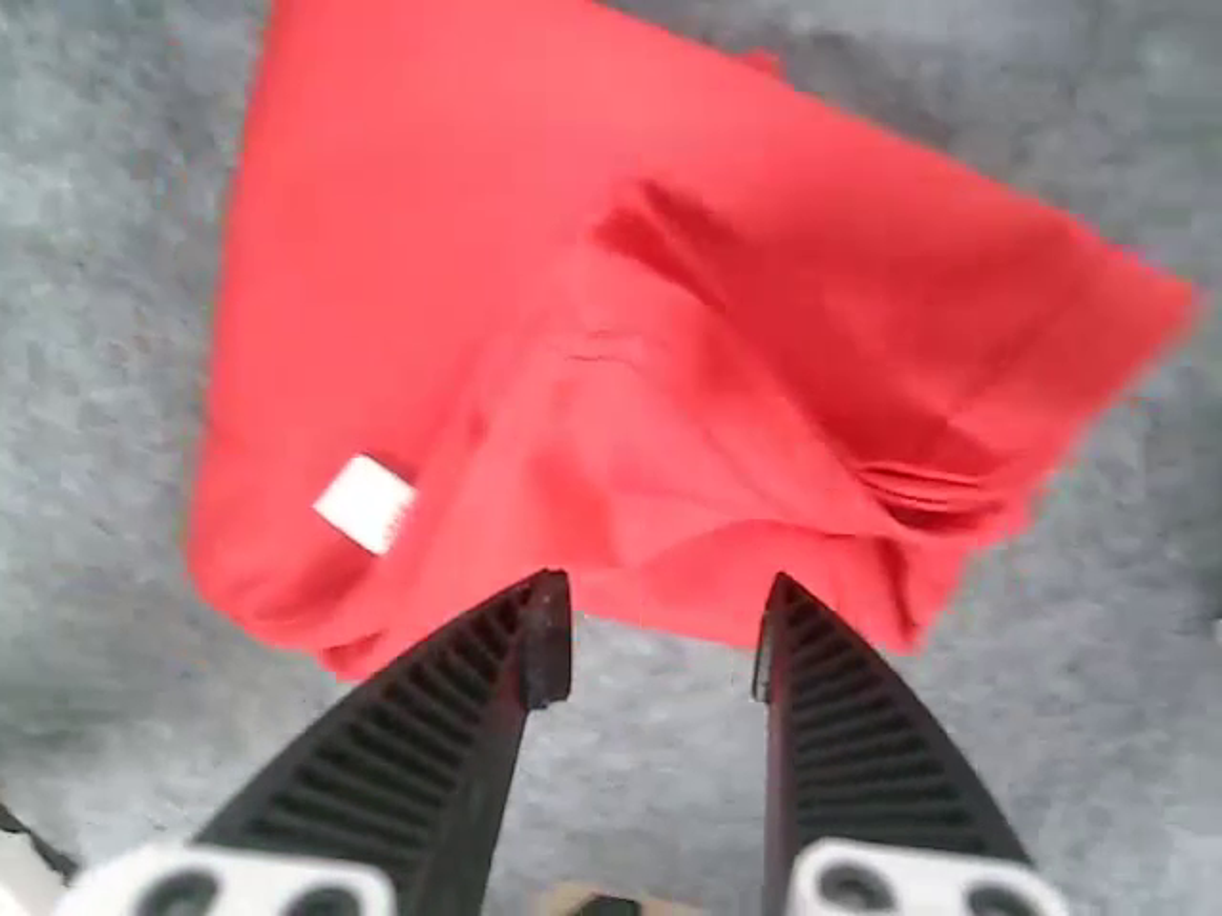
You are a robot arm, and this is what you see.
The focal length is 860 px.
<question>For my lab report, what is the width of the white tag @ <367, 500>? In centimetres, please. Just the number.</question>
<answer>1.5</answer>
